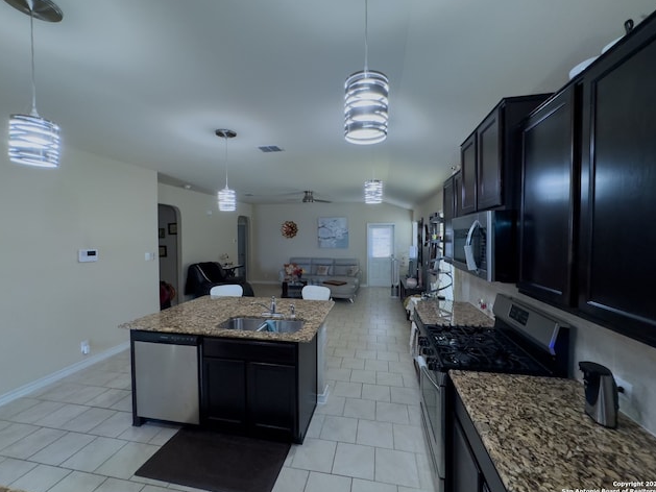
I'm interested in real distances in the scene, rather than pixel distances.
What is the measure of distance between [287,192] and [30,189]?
4.47 metres

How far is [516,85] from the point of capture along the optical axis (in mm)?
1711

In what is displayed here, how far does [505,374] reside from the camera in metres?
1.53

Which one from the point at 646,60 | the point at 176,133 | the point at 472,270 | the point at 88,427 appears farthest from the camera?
the point at 176,133

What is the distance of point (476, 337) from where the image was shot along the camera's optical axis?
80.9 inches

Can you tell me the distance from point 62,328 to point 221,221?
4699 mm

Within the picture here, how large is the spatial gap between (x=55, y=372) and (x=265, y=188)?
4361 millimetres

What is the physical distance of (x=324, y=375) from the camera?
3308 millimetres

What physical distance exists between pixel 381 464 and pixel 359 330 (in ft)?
9.71

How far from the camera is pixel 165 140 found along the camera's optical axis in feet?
10.5

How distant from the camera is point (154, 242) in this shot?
4.69 metres

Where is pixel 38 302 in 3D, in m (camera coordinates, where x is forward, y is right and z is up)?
(3.13, -3.05, -0.60)

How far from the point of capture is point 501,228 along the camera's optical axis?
5.50ft

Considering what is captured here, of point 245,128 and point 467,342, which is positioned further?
point 245,128

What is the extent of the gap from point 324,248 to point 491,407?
817 cm

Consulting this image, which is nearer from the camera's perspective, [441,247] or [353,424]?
[353,424]

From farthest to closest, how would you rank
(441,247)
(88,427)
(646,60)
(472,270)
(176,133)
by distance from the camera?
(441,247) → (176,133) → (88,427) → (472,270) → (646,60)

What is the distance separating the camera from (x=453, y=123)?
2.41m

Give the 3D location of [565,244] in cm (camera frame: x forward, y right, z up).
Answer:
(116, 93, 1)

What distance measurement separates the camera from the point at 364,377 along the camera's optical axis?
11.2 feet

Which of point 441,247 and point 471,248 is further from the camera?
point 441,247

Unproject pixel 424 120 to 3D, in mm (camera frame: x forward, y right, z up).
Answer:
(2477, 811, 1051)

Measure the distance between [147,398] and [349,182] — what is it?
4.52 meters
